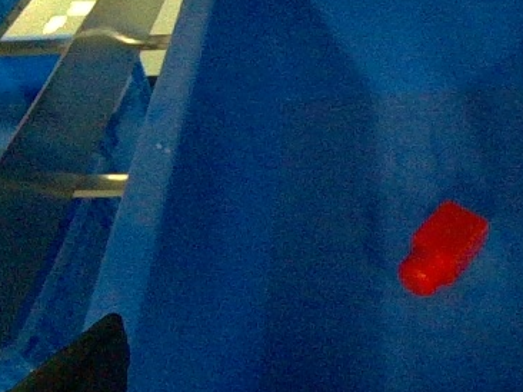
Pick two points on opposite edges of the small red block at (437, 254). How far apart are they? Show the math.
True span ≈ 6.4 cm
Edge pixels: (410, 292), (469, 210)
Span in pixels = √((469 − 410)² + (292 − 210)²) = 101 px
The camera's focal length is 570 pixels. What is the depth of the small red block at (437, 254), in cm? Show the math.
Depth = focal length × true span ÷ span in pixels = 570 × 6.4 ÷ 101 = 36.1 cm
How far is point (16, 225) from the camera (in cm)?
43.6
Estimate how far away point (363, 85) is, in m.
0.475
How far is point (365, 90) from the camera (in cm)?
47.9
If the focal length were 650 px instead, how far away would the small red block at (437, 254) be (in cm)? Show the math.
Depth = focal length × true span ÷ span in pixels = 650 × 6.4 ÷ 101 = 41.2 cm
